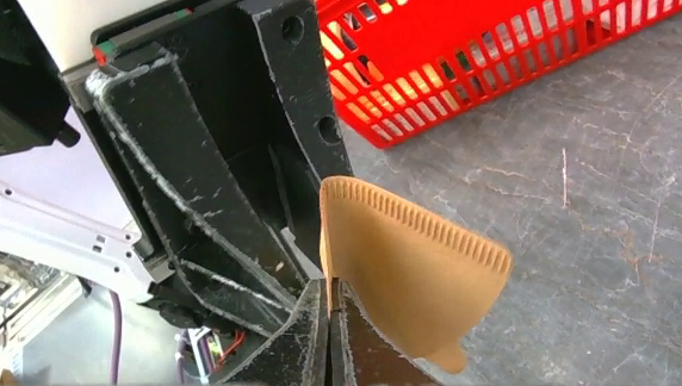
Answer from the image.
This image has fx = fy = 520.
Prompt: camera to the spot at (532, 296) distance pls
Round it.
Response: 0.46 m.

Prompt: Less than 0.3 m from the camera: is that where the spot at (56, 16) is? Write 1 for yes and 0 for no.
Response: 1

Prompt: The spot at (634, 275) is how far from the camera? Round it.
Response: 0.43 m.

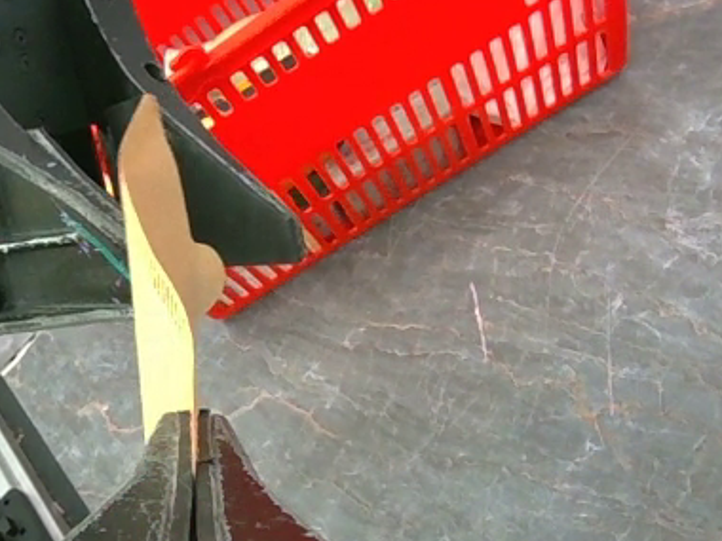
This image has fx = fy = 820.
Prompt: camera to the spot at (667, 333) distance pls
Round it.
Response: 0.55 m.

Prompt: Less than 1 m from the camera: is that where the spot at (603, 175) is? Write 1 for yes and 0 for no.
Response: 1

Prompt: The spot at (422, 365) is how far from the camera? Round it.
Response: 0.60 m.

